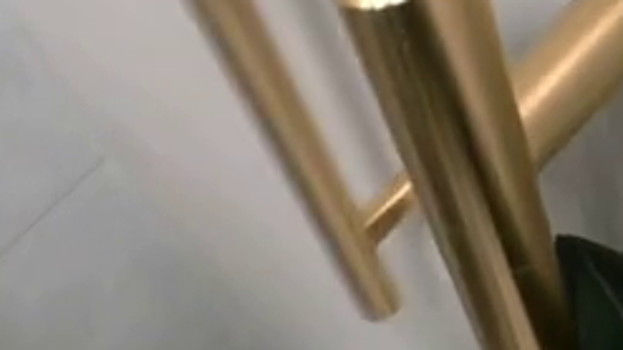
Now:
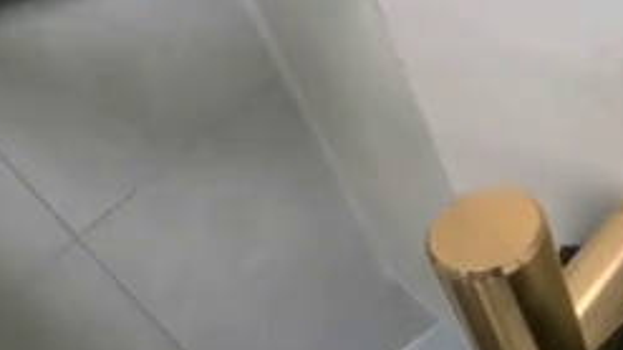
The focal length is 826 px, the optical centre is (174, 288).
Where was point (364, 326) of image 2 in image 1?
out of view
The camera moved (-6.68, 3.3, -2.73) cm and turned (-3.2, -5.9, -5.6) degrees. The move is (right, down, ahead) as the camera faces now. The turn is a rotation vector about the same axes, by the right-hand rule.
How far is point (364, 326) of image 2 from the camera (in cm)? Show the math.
Match in image 1: out of view, so can't triangulate
Depth by eye: about 80.5 cm
